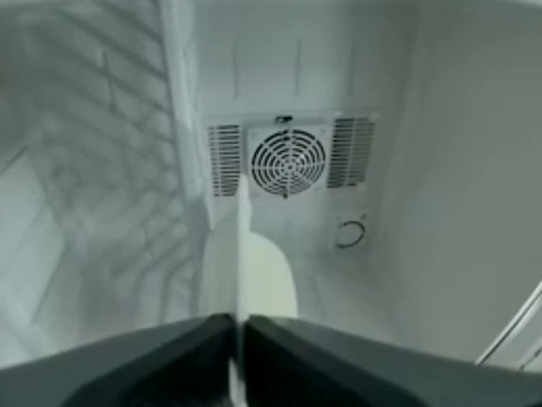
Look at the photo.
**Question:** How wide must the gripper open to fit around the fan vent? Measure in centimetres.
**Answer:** 7.8 cm

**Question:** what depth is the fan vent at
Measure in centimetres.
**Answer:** 32.1 cm

